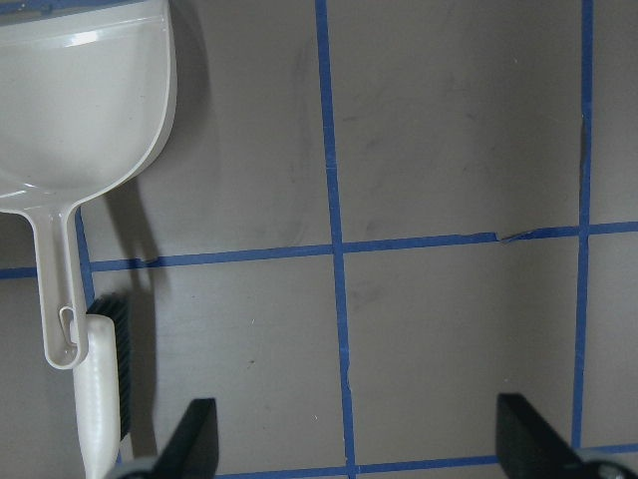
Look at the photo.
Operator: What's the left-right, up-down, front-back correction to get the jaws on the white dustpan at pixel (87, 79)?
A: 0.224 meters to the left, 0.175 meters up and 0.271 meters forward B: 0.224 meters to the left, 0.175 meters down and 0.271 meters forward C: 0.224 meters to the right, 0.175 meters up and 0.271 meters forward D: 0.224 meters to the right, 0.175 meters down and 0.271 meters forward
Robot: A: 0.224 meters to the left, 0.175 meters up and 0.271 meters forward
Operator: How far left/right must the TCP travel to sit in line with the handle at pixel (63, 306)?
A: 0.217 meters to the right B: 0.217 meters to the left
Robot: B: 0.217 meters to the left
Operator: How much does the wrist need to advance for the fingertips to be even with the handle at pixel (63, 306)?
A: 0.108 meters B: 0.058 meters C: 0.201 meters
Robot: C: 0.201 meters
